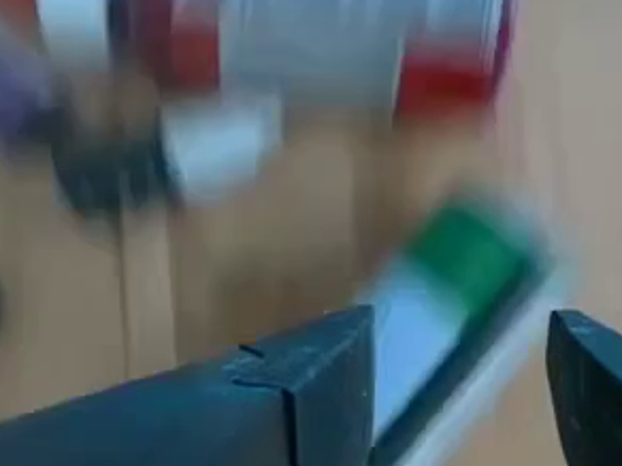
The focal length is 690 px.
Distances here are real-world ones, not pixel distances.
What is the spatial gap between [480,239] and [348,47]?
5.2cm

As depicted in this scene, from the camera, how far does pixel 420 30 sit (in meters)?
0.134

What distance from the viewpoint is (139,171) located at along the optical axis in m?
0.152

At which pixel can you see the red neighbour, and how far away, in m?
(286, 7), 0.138 m

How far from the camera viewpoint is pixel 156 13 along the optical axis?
14.9cm

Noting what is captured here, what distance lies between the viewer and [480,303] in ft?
0.498

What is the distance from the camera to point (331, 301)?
16.5 centimetres

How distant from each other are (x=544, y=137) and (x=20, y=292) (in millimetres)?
129

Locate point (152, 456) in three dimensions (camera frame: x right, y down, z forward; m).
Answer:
(-0.011, 0.015, 0.049)

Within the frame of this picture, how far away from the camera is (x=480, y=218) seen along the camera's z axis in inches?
6.16

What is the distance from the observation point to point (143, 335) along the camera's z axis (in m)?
0.166

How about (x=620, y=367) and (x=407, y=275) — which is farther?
(x=407, y=275)

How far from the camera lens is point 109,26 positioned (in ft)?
0.503

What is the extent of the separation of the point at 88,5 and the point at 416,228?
0.087m

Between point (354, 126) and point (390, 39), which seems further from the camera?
point (354, 126)

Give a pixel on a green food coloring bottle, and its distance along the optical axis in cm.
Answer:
(444, 294), 15.2 cm

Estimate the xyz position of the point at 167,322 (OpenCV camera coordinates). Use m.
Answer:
(-0.032, 0.021, 0.166)

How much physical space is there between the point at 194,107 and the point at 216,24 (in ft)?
0.088

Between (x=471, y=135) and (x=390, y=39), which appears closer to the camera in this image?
(x=390, y=39)
